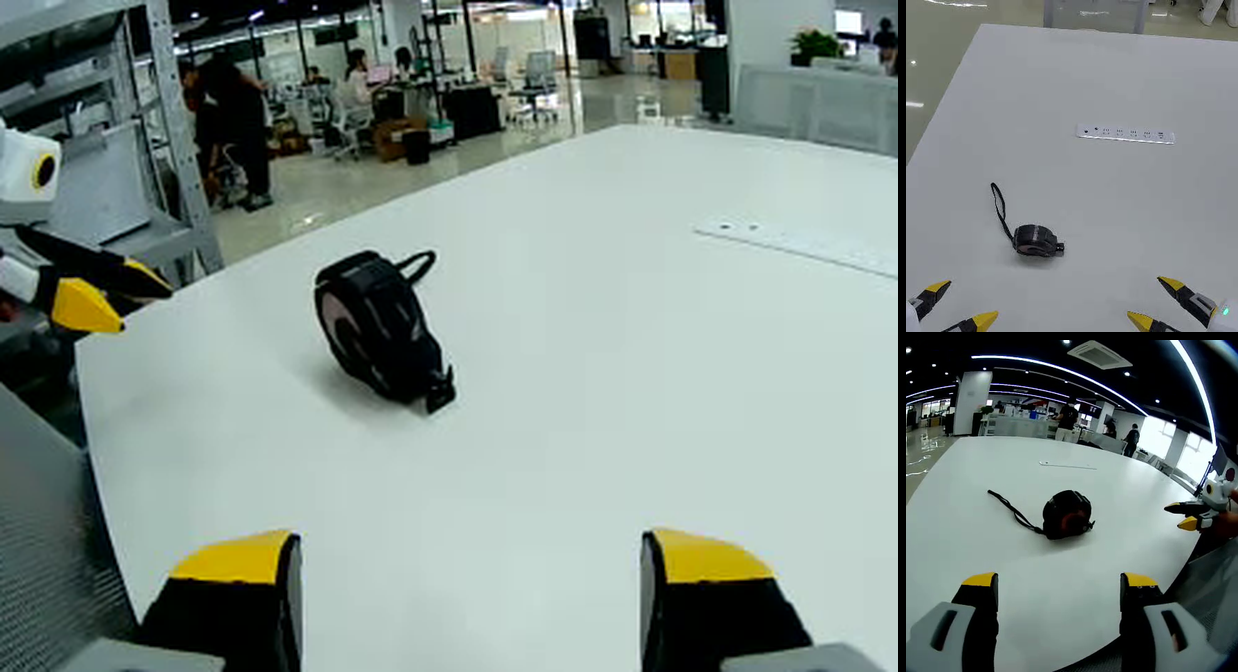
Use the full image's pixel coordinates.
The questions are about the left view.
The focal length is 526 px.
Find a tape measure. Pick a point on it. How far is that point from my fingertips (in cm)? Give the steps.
Where the fingertips would meet: pixel (491, 531), depth ≈ 12.5 cm
Tape measure: pixel (381, 324), depth ≈ 31.1 cm
Forward = object depth − fingertip depth = 31.1 − 12.5 = 18.6 cm
Right of the fingertips ≈ -6.0 cm
Down from the fingertips ≈ -4.2 cm
Distance = √(forward² + right² + down²) = √(18.6² + (-6.0)² + (-4.2)²) = 20.0 cm
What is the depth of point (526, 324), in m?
0.40
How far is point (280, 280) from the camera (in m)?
0.55
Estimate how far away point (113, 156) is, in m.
0.97
